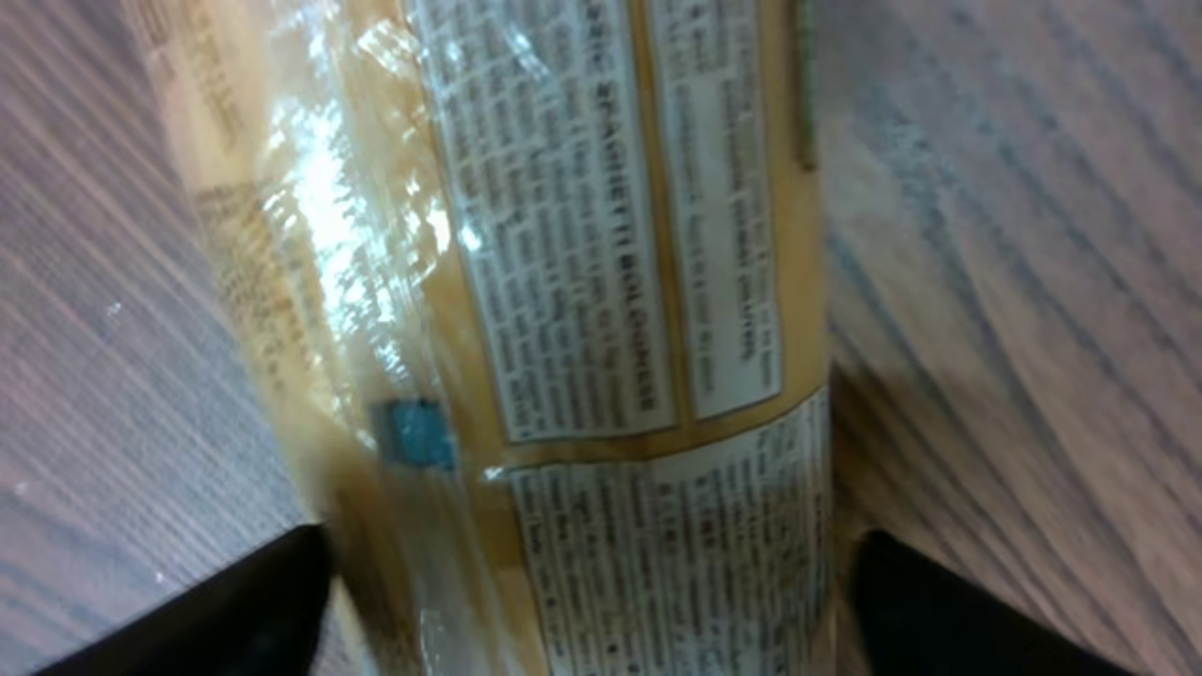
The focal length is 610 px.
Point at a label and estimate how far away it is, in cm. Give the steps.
Location: (553, 209)
Edges: (457, 225), (649, 203)
Apparent size = √((649 - 457)² + (225 - 203)²) = 193 px
Real size ≈ 1.7 cm
Depth = focal length · real size / apparent size = 610 · 1.7 / 193 = 5.4 cm
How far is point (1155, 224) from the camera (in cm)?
8.5
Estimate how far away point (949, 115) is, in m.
0.084
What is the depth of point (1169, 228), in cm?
8.4
